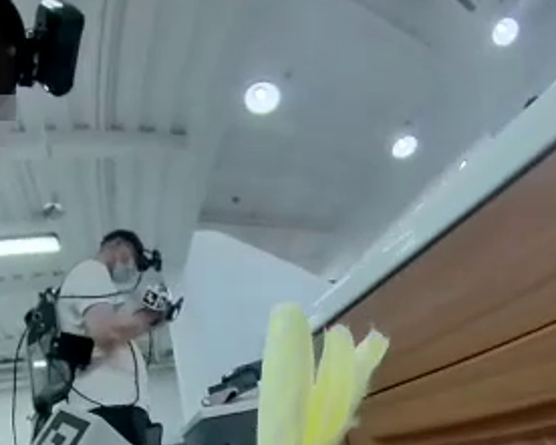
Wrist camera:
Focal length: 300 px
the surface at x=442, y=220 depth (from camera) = 0.17 m
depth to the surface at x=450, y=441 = 0.13 m
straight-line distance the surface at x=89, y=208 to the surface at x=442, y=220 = 3.17 m
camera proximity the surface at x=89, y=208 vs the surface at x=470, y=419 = the surface at x=470, y=419
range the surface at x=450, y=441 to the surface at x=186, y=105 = 2.50 m
